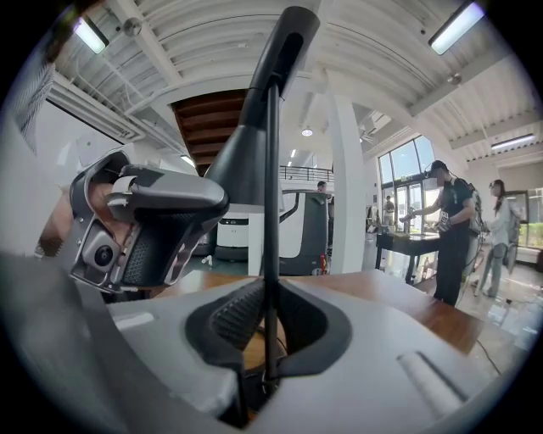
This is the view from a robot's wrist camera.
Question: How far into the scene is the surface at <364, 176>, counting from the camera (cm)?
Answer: Estimated at 99.6 centimeters.

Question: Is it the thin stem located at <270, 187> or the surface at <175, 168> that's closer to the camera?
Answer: Pretty sure it's the thin stem located at <270, 187>.

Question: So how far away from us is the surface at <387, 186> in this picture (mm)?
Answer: Roughly 5429 millimeters from the viewpoint.

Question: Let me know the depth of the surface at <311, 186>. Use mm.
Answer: 6508 millimeters from the camera.

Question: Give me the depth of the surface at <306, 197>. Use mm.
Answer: Around 1457 millimeters.

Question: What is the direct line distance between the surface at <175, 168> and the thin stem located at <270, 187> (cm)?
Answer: 421.2 centimeters or so.

